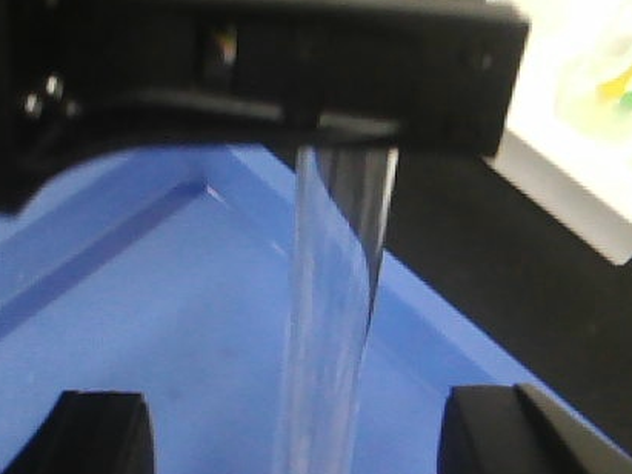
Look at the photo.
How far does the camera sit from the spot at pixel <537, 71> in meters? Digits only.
0.453
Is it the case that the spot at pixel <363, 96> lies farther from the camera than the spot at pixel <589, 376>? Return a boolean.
false
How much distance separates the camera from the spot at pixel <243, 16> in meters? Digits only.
0.096
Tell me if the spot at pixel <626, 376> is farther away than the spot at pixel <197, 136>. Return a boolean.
true
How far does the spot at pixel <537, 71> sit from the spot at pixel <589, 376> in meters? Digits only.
0.178
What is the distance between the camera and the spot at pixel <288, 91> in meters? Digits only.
0.103
